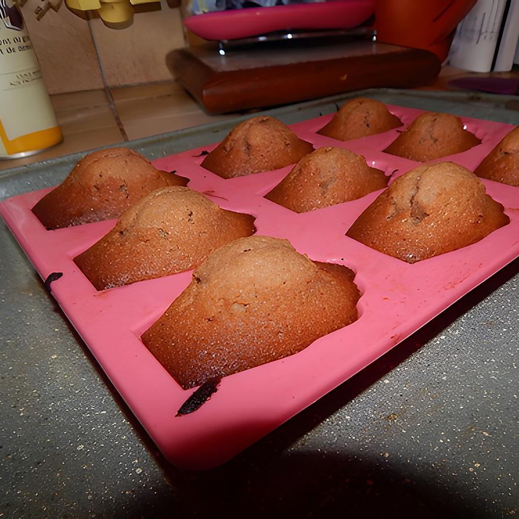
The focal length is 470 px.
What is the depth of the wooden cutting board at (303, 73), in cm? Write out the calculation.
Edges: (170, 75), (441, 66)
Actual span ≈ 23.4 cm
Span in pixels = √((441 − 170)² + (75 − 66)²) = 271 px
Depth = focal length × actual span / span in pixels = 470 × 23.4 / 271 = 40.6 cm
